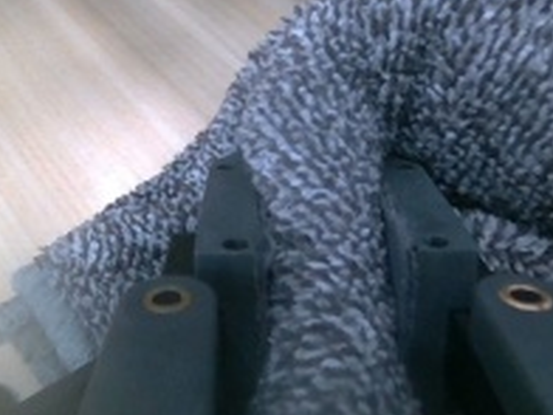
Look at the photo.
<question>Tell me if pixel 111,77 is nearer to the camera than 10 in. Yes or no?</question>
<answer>Yes.</answer>
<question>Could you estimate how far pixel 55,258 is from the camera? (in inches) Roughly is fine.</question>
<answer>4</answer>
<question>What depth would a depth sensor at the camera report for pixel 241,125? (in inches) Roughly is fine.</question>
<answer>4</answer>
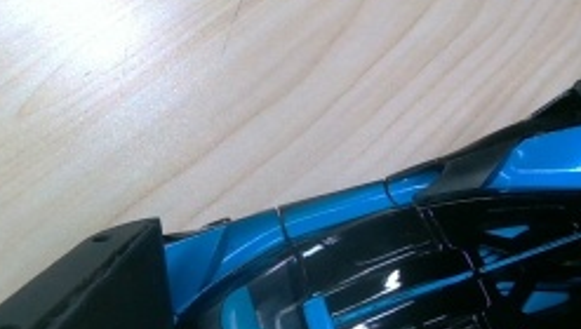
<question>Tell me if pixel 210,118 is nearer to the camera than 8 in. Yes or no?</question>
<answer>Yes.</answer>
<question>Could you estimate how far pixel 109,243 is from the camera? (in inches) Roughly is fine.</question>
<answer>3</answer>
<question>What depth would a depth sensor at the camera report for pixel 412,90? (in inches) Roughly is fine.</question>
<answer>6</answer>
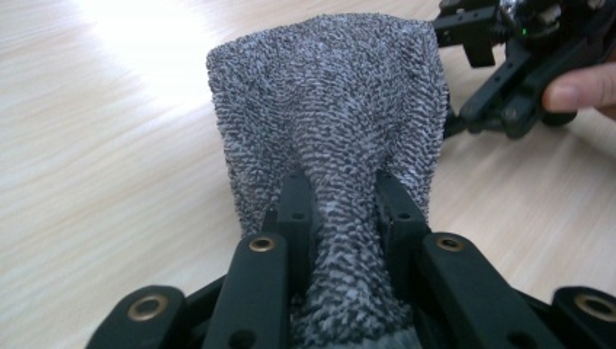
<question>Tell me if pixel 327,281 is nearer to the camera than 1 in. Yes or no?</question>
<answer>No.</answer>
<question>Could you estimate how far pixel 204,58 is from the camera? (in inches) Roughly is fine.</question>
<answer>10</answer>
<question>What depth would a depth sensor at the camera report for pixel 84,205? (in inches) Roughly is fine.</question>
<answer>7</answer>
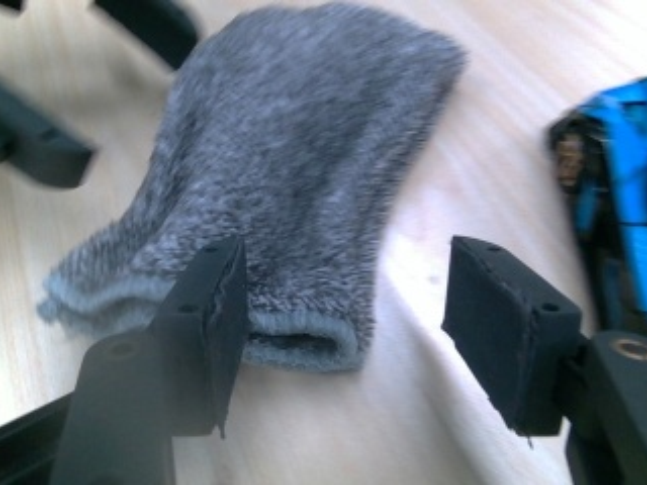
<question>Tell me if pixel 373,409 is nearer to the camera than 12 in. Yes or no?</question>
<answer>Yes.</answer>
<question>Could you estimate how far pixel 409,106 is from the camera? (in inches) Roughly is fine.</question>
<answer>6</answer>
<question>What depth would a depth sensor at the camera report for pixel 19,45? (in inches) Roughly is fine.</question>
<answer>9</answer>
